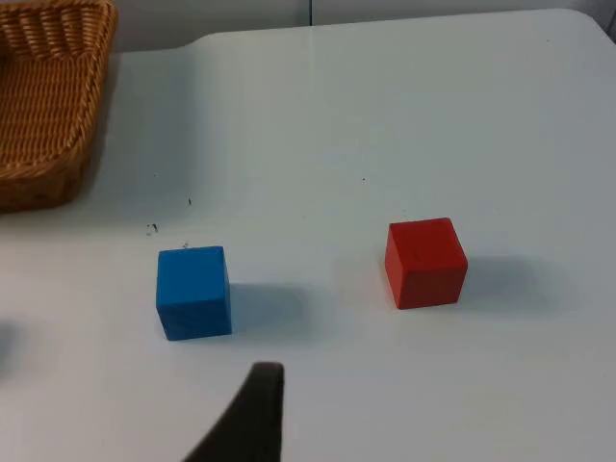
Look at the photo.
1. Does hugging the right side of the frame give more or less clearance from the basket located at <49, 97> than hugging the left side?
More.
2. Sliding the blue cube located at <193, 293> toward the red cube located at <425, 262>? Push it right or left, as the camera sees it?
Right.
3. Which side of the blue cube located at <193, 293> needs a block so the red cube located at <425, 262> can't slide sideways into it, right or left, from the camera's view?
Right.
